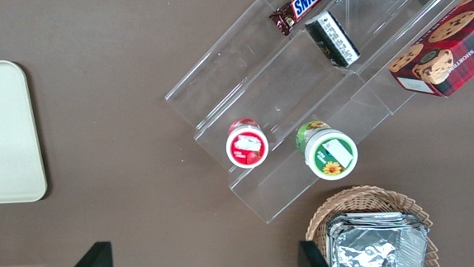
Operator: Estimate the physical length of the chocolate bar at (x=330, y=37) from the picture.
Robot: About 3.0 in
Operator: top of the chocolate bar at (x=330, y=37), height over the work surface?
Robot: About 5.6 in
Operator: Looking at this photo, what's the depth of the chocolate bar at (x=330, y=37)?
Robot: About 16.2 in
